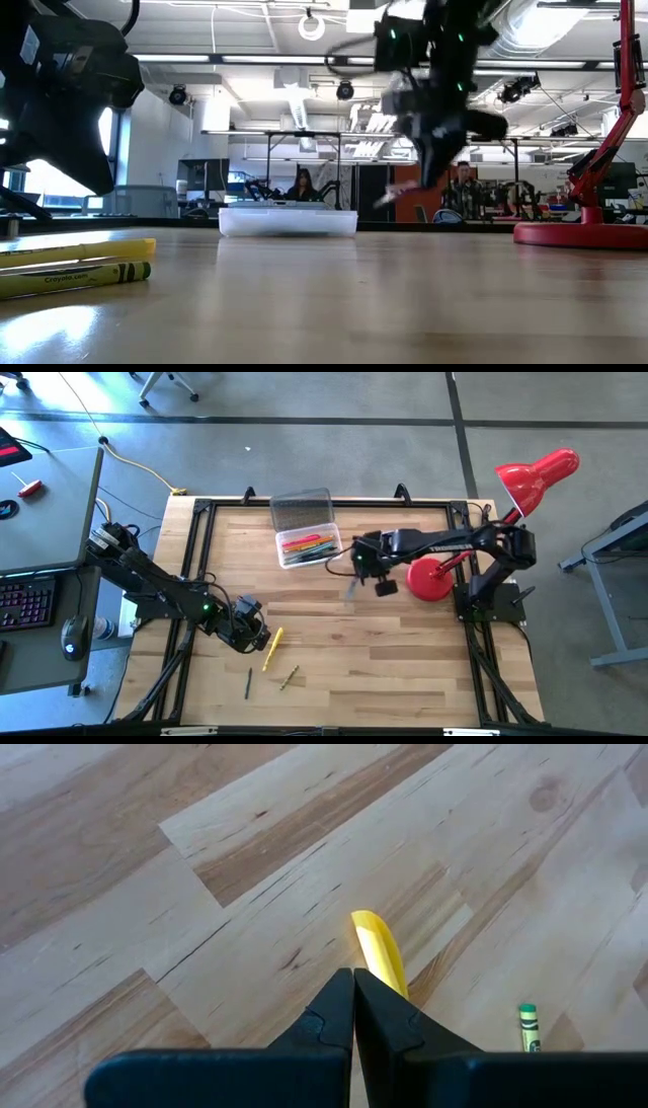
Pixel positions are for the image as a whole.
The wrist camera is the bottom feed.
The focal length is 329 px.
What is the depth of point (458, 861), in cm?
19.4
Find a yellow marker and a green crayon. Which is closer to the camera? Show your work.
Yellow marker: at (378, 950), depth ≈ 15.7 cm
Green crayon: at (527, 1027), depth ≈ 19.6 cm
Comparison: 15.7 < 19.6
Answer: yellow marker
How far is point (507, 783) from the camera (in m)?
0.21
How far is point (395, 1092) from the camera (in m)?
0.06
